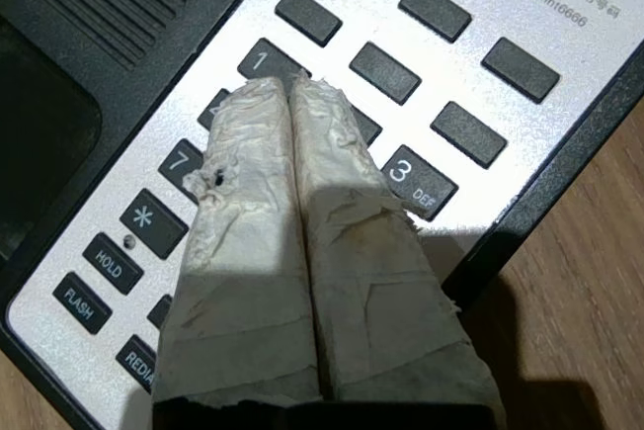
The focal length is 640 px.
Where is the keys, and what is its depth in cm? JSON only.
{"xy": [388, 74], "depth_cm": 13.9}
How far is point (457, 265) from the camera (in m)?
0.13
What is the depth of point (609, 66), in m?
0.13
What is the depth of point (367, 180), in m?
0.09
